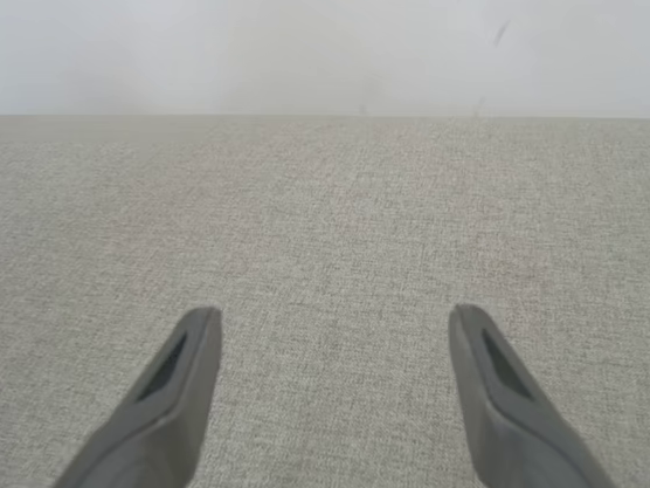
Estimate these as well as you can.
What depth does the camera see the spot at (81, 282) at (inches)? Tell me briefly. That's 9 inches.
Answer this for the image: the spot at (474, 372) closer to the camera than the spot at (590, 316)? Yes
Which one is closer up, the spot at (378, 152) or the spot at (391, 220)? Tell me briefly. It looks like the spot at (391, 220) is nearer.
